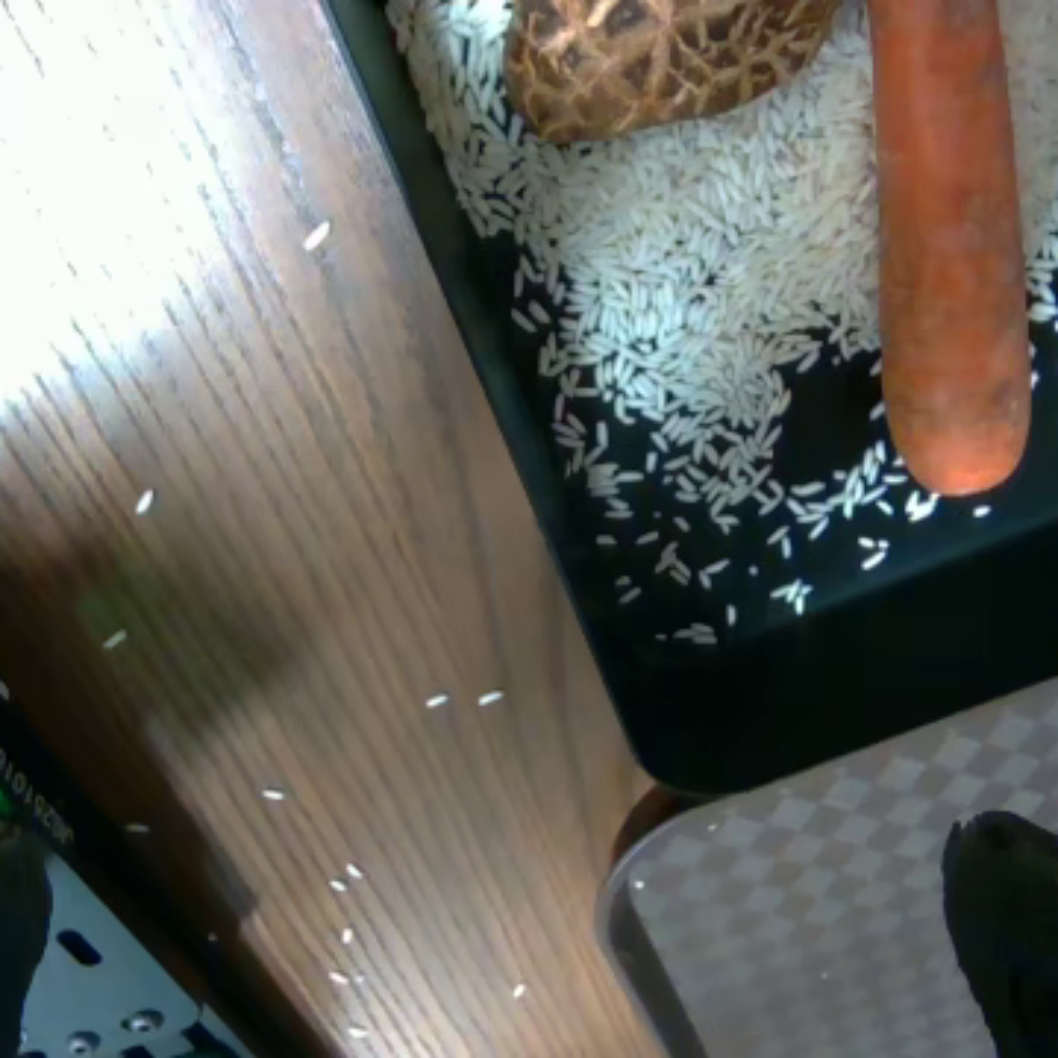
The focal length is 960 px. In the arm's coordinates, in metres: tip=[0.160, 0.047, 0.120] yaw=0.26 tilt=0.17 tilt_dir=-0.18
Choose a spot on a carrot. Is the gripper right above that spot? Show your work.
Carrot: pixel (956, 392)
Going straight down, the gripper lands at: (401, 381)
Gap right in the image ~ 0.110 m
Gap up in the image ~ 0.005 m
Image right, in the arm's axes = (cos(yaw), sin(yaw)) = (cos(0.26), sin(0.26)) = (0.966, 0.257)
Image up, in the arm's axes = (-sin(yaw), cos(yaw)) = (-0.257, 0.966)
Move = gap right * image right + gap up * image up = 0.110 * (0.966, 0.257) + 0.005 * (-0.257, 0.966) = (0.105, 0.033) m
New position = tip + move = (0.160, 0.047) + (0.105, 0.033) = (0.265, 0.080) m
Distance to move = sqrt(0.105**2 + 0.033**2) = 0.110 m
Lined up (within 0.02 m)? 0.110 >= 0.02, so no
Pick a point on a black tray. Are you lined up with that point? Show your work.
Black tray: pixel (1015, 592)
Going straight down, the gripper lands at: (401, 381)
Gap right in the image ~ 0.153 m
Gap up in the image ~ -0.057 m
Image right, in the arm's axes = (cos(yaw), sin(yaw)) = (cos(0.26), sin(0.26)) = (0.966, 0.257)
Image up, in the arm's axes = (-sin(yaw), cos(yaw)) = (-0.257, 0.966)
Move = gap right * image right + gap up * image up = 0.153 * (0.966, 0.257) + (-0.057) * (-0.257, 0.966) = (0.162, -0.016) m
New position = tip + move = (0.160, 0.047) + (0.162, -0.016) = (0.322, 0.031) m
Distance to move = sqrt(0.162**2 + (-0.016)**2) = 0.163 m
Lined up (within 0.02 m)? 0.163 >= 0.02, so no
